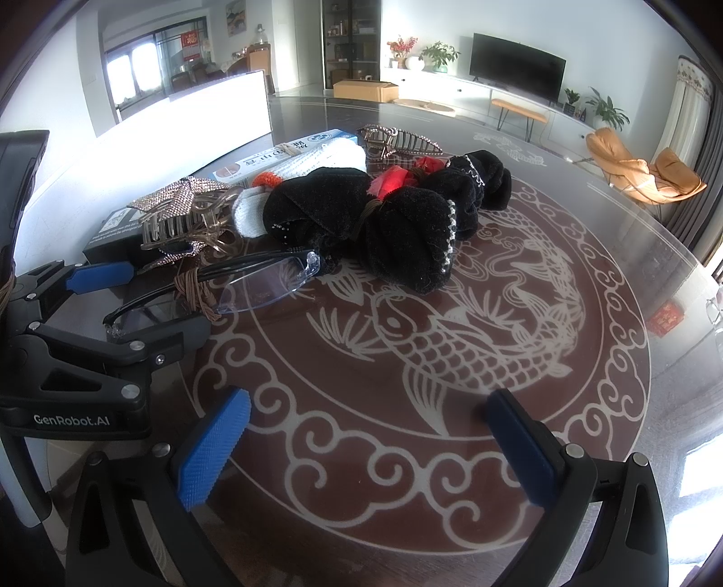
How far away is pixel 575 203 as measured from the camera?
0.24 metres

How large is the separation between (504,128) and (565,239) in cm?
258.7

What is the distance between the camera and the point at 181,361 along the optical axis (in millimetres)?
125

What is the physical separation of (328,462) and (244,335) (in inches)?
3.02

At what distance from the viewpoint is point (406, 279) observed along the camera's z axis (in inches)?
5.29

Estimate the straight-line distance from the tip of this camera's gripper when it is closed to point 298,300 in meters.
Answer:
0.06

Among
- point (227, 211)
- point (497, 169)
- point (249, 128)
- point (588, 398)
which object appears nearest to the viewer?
point (588, 398)

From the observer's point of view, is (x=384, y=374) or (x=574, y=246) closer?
(x=384, y=374)

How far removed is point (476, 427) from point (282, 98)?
0.74m

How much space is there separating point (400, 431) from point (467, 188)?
0.15 meters

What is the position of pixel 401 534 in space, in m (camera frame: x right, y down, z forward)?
(0.014, 0.088, 0.082)

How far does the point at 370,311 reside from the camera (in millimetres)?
145

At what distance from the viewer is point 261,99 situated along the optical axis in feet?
0.90

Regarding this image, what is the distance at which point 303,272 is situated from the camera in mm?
160

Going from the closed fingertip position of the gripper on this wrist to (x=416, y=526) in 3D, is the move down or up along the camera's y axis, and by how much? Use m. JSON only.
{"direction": "down", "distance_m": 0.049}

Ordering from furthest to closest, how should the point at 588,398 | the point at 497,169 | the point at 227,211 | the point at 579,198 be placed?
the point at 579,198, the point at 497,169, the point at 227,211, the point at 588,398

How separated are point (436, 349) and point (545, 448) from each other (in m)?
0.07

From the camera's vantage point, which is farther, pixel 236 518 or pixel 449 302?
pixel 449 302

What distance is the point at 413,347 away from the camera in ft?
0.43

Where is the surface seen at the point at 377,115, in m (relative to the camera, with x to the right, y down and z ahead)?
(0.018, -0.316, 0.375)

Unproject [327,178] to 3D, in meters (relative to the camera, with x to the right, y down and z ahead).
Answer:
(-0.021, -0.072, 0.140)

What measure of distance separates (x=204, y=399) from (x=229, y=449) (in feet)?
0.14

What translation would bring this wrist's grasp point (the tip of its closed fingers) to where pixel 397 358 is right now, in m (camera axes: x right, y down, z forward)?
(0.014, -0.014, 0.000)

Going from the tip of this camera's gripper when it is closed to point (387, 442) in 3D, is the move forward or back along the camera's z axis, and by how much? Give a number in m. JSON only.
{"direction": "back", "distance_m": 0.023}

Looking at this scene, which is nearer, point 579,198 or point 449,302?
point 449,302

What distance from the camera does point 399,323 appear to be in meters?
0.14

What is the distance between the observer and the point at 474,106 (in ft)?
6.46
